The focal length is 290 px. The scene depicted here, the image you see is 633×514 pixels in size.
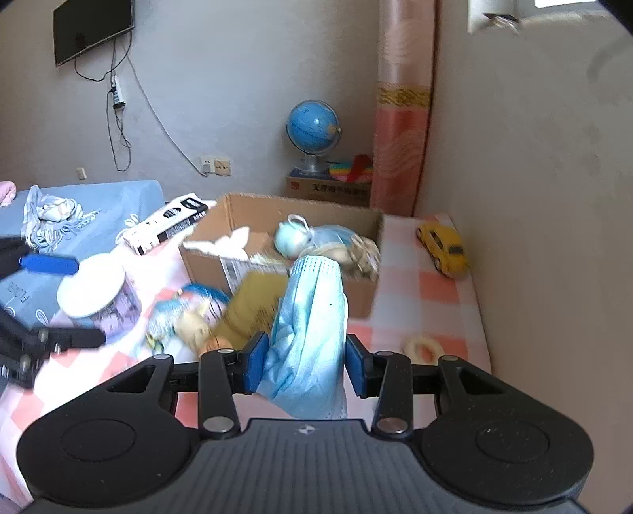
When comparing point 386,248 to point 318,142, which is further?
point 318,142

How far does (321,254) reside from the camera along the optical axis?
1.013 ft

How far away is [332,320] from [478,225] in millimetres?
354

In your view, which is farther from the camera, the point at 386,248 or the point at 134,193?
the point at 134,193

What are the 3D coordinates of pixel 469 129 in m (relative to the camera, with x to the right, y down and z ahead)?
(0.280, -0.245, 0.413)

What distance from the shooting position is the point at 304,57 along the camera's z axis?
3.181ft

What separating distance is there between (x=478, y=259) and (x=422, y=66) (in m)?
0.59

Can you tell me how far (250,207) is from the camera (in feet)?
1.36

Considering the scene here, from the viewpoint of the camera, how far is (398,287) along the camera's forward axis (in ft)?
1.19

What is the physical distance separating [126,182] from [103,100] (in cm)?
89.2

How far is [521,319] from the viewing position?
231 millimetres

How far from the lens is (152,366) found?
0.08 m

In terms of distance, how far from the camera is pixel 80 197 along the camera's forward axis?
31.92 inches

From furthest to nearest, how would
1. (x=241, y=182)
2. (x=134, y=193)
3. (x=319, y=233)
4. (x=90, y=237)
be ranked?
1. (x=241, y=182)
2. (x=134, y=193)
3. (x=90, y=237)
4. (x=319, y=233)

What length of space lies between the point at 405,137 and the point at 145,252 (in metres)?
0.72

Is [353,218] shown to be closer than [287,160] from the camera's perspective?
Yes

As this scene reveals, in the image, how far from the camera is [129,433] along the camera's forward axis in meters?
0.05

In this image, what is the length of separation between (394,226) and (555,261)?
304 millimetres

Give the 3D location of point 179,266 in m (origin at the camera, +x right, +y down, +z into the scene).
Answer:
(-0.187, -0.006, 0.405)

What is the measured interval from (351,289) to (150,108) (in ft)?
4.92

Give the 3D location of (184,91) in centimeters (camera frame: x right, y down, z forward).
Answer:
(-58.1, -84.7, 112.0)

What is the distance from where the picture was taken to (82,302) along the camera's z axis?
0.26m

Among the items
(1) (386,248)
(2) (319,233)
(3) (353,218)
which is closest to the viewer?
(2) (319,233)
